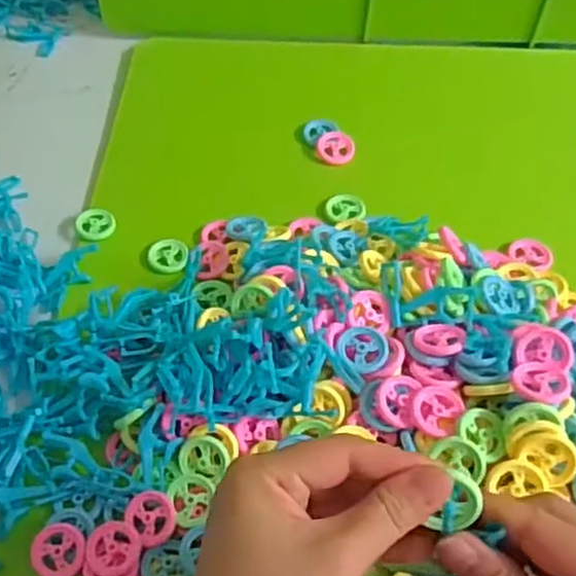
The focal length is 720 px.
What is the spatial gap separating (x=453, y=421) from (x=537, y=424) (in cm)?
4.2

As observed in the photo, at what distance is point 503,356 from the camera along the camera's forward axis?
413 millimetres

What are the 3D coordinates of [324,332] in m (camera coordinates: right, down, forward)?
(0.020, 0.028, 0.432)

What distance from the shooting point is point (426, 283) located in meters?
0.454

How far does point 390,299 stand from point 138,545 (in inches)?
8.13

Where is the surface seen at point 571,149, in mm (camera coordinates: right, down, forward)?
(220, -107, 610)

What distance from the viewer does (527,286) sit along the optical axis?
18.75 inches

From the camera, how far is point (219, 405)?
0.408 meters

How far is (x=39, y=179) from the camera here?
0.557 metres

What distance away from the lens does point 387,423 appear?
1.332 ft

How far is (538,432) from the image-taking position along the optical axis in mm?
388

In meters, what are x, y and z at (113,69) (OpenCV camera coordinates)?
(-0.156, -0.192, 0.638)

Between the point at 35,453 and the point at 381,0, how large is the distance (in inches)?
18.06

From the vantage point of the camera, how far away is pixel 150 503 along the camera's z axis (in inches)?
15.31

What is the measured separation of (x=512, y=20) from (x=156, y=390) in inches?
17.51

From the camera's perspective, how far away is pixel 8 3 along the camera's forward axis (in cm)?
67.7

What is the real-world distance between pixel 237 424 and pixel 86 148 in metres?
0.289
